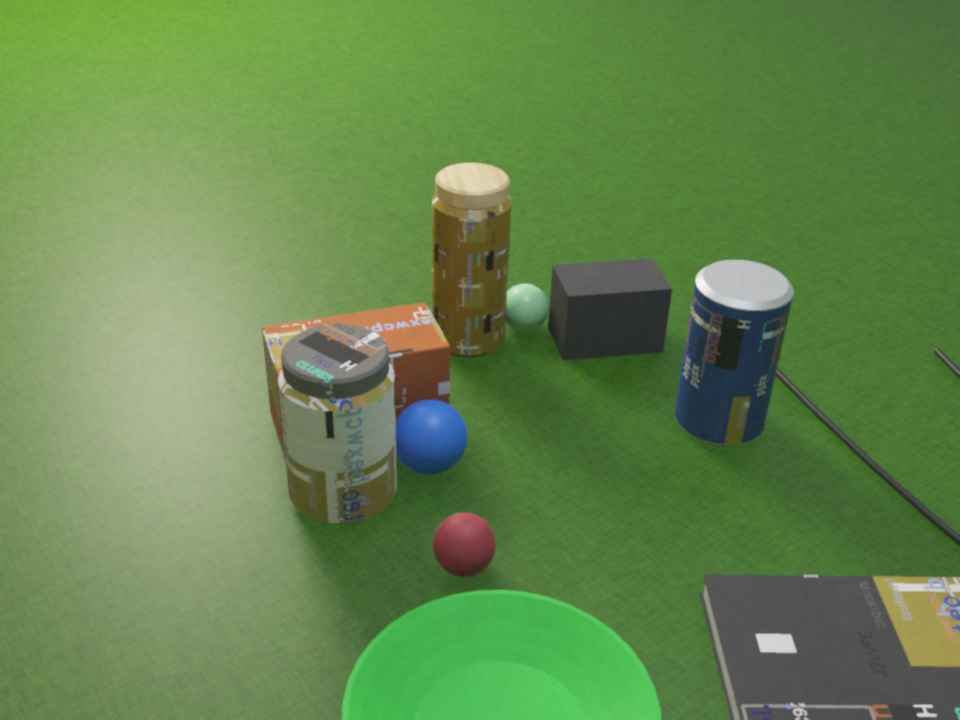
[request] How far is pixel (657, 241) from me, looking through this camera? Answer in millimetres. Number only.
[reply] 1046
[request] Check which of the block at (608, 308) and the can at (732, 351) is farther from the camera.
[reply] block
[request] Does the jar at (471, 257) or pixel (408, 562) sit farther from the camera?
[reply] jar at (471, 257)
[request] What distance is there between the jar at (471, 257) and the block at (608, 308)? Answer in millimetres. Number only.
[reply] 120
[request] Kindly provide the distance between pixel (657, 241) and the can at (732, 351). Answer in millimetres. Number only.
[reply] 334
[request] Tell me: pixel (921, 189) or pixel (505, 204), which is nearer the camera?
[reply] pixel (505, 204)
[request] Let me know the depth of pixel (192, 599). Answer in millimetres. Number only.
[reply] 642
